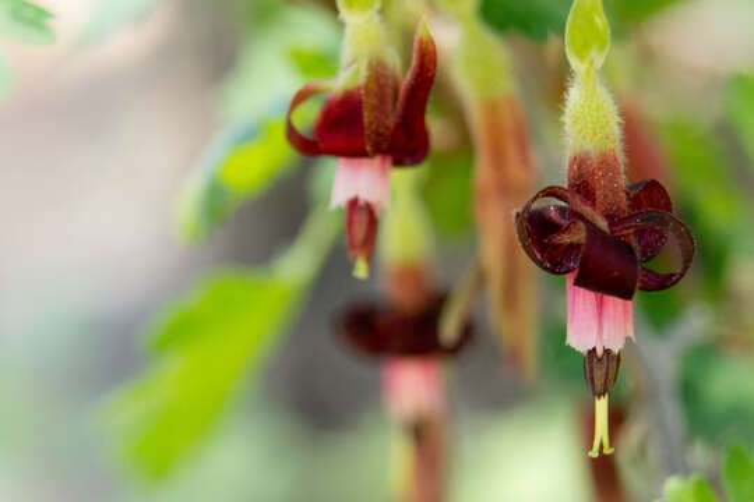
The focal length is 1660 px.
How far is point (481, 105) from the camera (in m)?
0.115
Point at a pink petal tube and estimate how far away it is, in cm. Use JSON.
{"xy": [596, 320], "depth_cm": 9.4}
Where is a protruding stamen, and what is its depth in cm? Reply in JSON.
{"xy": [360, 234], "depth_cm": 10.1}
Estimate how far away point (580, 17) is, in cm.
9.5
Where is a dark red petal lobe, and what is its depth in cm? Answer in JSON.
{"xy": [415, 103], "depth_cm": 9.8}
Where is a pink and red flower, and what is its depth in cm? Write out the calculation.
Position in the image: (370, 135)
Edges: (351, 255), (420, 27)
Apparent size = √((420 − 351)² + (255 − 27)²) = 238 px
Physical size ≈ 1.4 cm
Depth = focal length × physical size ÷ apparent size = 1660 × 1.4 ÷ 238 = 9.8 cm
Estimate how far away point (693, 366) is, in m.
0.138
